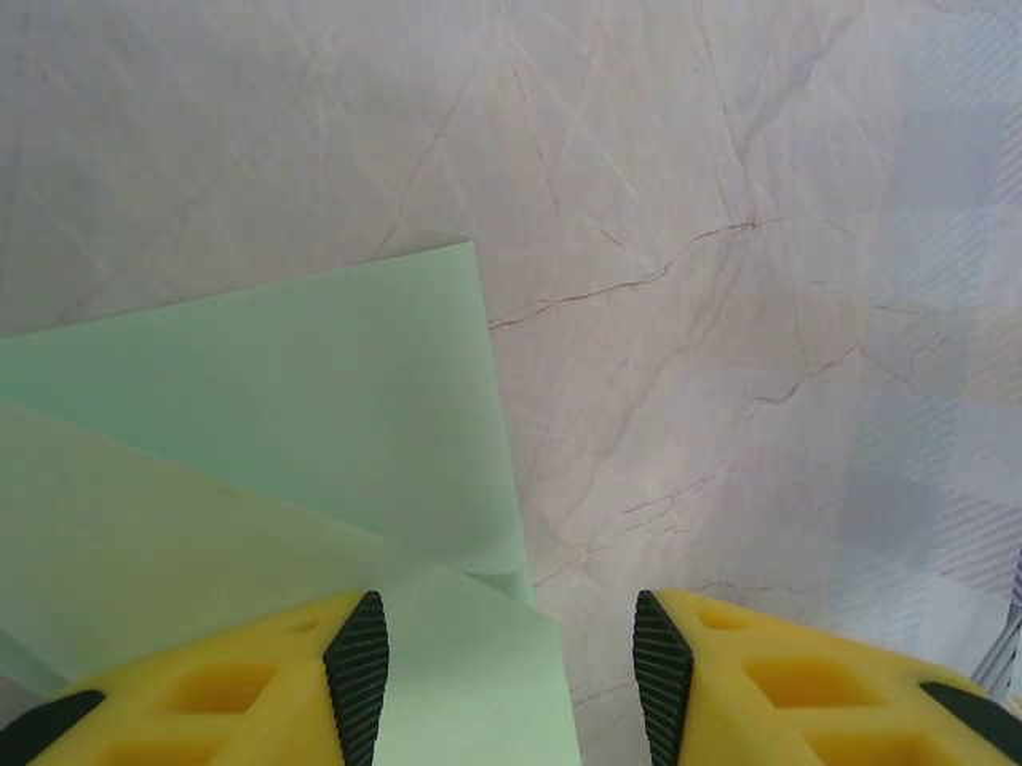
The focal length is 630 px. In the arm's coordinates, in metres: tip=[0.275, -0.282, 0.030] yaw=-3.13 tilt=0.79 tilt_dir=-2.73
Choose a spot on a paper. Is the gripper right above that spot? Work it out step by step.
Paper: at (288, 431)
Going straight down, the gripper lands at: (446, 587)
Gap right in the picture: about -0.025 m
Gap up in the picture: about 0.031 m
Picture right, in the arm's axes = (cos(yaw), sin(yaw)) = (cos(-3.13), sin(-3.13)) = (-1.000, -0.012)
Picture up, in the arm's axes = (-sin(yaw), cos(yaw)) = (0.012, -1.000)
Move = gap right * picture right + gap up * picture up = -0.025 * (-1.000, -0.012) + 0.031 * (0.012, -1.000) = (0.025, -0.031) m
Target = tip + move = (0.275, -0.282) + (0.025, -0.031) = (0.300, -0.313) m
Distance to move = sqrt(0.025^2 + (-0.031)^2) = 0.040 m
Lined up (within 0.02 m)? 0.040 >= 0.02, so no
